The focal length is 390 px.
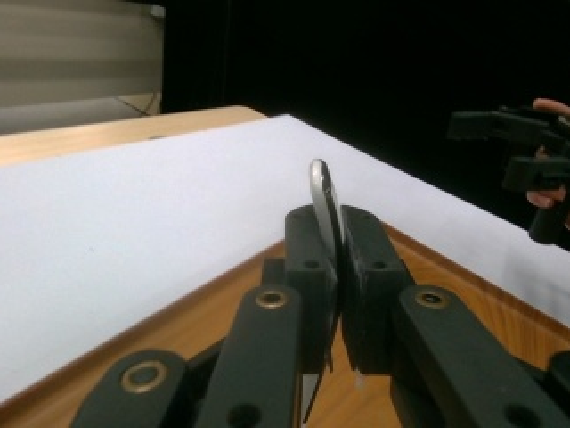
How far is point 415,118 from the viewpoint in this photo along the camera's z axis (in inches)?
47.47

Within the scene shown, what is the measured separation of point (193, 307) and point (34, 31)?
4.755 feet

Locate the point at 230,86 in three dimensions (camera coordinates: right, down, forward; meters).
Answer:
(-0.225, -0.531, 1.613)

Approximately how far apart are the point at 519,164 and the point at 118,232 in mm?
308

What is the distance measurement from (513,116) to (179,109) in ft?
4.348

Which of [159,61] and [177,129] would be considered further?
[159,61]

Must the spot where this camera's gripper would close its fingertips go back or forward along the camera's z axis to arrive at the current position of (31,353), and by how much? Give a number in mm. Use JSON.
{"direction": "forward", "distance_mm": 105}

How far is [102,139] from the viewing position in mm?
489

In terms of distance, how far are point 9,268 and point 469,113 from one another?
15.11 inches

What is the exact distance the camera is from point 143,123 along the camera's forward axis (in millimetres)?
558

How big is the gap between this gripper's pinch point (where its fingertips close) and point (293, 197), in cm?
33.2

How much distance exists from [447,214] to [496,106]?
0.741 metres

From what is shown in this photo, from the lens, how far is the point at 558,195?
32.2 cm

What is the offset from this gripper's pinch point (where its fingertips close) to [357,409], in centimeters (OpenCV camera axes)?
(3.3, 11.1, 12.0)

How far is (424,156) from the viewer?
1.216 meters

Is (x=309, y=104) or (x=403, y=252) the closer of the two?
(x=403, y=252)

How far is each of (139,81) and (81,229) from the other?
1.586 metres

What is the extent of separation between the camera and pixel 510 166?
0.870ft

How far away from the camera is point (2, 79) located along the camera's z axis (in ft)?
4.227

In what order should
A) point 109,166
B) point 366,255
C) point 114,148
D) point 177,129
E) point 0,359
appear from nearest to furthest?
point 366,255, point 0,359, point 109,166, point 114,148, point 177,129

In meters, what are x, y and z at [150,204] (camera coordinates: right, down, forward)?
(-0.126, -0.009, 0.366)

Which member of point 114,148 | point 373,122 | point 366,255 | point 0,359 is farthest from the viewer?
point 373,122

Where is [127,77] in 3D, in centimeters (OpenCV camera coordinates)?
(-66.8, -57.9, 164.5)

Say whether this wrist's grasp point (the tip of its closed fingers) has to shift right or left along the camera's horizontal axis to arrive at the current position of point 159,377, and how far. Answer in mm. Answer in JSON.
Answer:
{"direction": "left", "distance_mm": 30}

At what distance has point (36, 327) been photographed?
23.3cm

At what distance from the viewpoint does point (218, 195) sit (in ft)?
1.344
